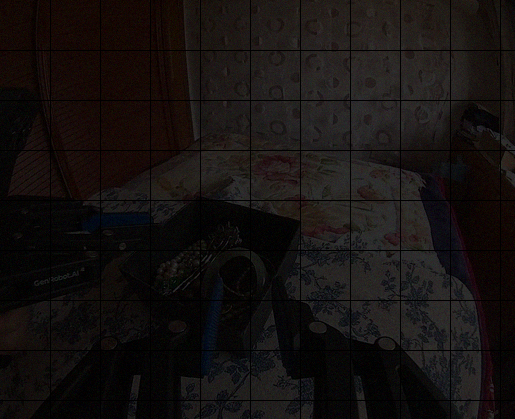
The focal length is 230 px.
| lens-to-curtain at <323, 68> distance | 61.5 inches |
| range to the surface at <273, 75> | 68.4 inches |
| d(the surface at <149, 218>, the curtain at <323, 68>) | 75.5 inches |
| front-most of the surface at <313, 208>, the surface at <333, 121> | the surface at <313, 208> |
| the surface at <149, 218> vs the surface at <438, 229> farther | the surface at <438, 229> |
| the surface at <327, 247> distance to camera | 10.6 inches |
